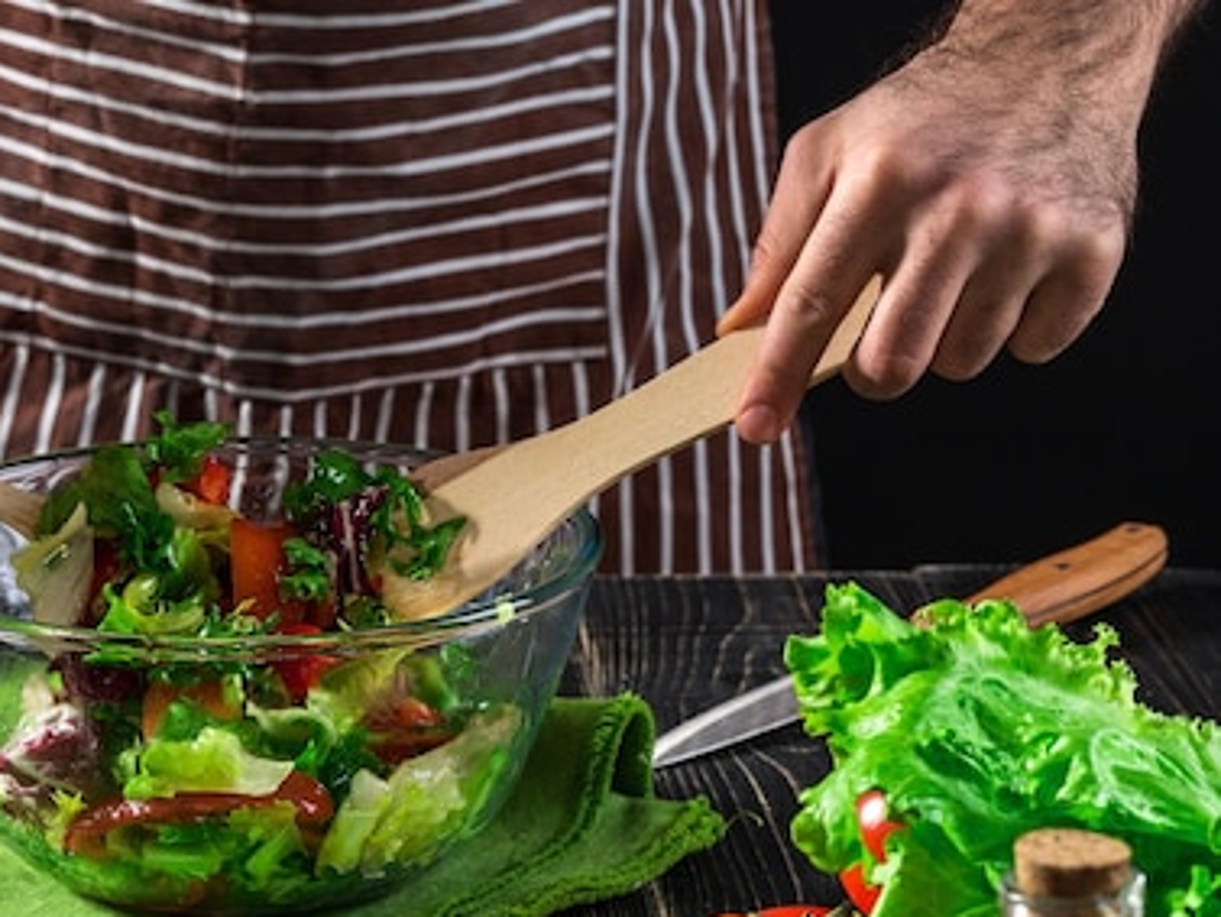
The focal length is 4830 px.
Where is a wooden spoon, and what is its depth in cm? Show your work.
Location: (584, 464)
Endpoints: (383, 588), (876, 283)
Size in the image = sqrt((876 - 383)^2 + (588 - 283)^2) = 580 px
True size ≈ 18.9 cm
Distance from the camera = focal length * true size / size in the image = 4830 * 18.9 / 580 = 157.4 cm
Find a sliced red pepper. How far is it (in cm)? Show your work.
Location: (195, 808)
Endpoints: (69, 827), (331, 795)
Size in the image = sqrt((331 - 69)^2 + (827 - 795)^2) = 264 px
True size ≈ 8.3 cm
Distance from the camera = focal length * true size / size in the image = 4830 * 8.3 / 264 = 151.9 cm
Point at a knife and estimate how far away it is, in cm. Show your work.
Location: (1028, 588)
Endpoints: (652, 756), (1164, 542)
Size in the image = sqrt((1164 - 652)^2 + (756 - 542)^2) = 555 px
True size ≈ 20.5 cm
Distance from the camera = focal length * true size / size in the image = 4830 * 20.5 / 555 = 178.4 cm
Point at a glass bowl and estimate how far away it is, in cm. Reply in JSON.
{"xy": [221, 711], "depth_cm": 150.2}
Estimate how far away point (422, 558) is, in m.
1.578
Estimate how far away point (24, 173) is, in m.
1.919
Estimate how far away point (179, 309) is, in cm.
191.6
